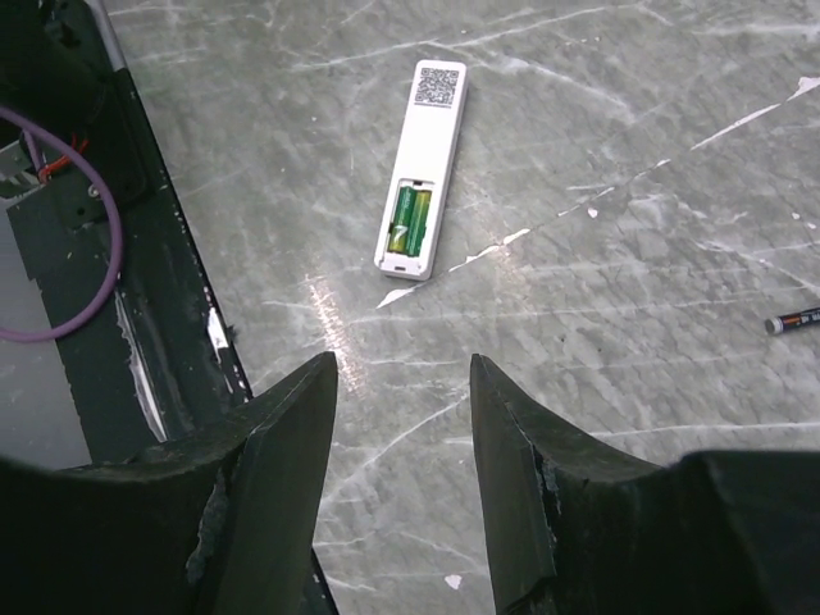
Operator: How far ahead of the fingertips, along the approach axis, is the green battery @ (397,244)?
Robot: 15.4 centimeters
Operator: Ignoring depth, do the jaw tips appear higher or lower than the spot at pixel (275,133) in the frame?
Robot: lower
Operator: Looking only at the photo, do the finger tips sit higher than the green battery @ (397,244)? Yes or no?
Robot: no
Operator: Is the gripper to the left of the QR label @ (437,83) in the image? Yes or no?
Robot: yes
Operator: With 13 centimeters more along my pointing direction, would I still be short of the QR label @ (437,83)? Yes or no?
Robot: yes
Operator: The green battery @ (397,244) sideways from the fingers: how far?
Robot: 1.0 centimeters to the left
